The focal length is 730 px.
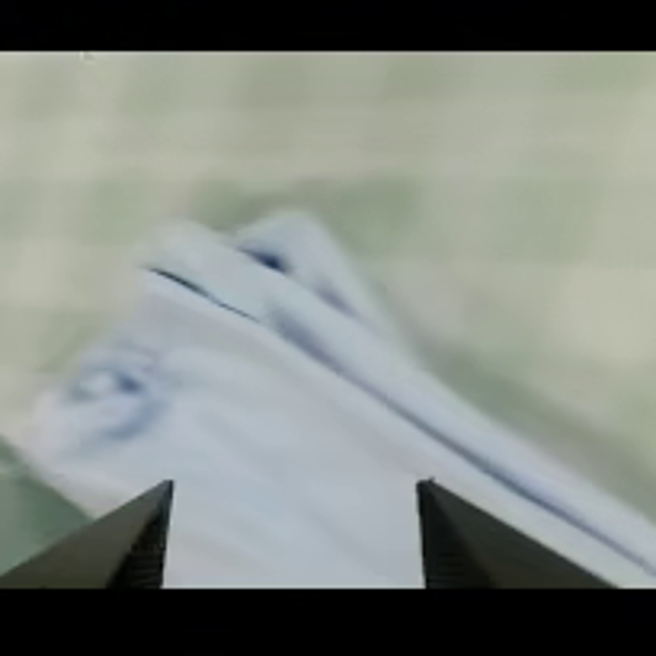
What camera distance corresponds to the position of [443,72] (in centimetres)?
35.6

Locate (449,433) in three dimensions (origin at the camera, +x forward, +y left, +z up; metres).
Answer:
(0.331, -0.054, -0.048)

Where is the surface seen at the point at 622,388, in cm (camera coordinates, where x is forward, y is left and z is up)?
(31.2, -12.2, -2.6)

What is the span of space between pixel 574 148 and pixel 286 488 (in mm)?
202

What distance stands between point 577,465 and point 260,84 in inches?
9.68

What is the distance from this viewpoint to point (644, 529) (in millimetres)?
303

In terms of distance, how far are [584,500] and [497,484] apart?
3.5 cm

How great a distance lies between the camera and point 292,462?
1.162 ft

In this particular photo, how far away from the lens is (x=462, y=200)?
0.343 m

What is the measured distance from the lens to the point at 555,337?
32.2 cm

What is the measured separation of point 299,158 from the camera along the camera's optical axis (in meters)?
0.376

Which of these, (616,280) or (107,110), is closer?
(616,280)

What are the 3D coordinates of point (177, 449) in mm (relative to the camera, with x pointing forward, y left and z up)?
(375, 78, -63)

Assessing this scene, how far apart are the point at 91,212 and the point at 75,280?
40 millimetres

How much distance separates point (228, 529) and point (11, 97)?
0.297m

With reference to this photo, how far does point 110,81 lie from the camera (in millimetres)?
427

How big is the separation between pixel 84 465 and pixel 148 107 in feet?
0.665

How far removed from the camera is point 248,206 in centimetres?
38.3

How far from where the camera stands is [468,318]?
335 mm

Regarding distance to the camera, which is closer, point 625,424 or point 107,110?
point 625,424
